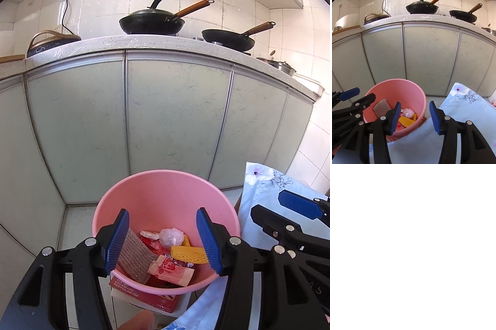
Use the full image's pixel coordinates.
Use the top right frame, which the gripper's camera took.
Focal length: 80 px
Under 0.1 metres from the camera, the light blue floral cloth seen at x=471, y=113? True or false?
false
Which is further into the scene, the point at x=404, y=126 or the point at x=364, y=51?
point at x=364, y=51
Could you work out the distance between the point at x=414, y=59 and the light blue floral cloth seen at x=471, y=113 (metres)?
0.515
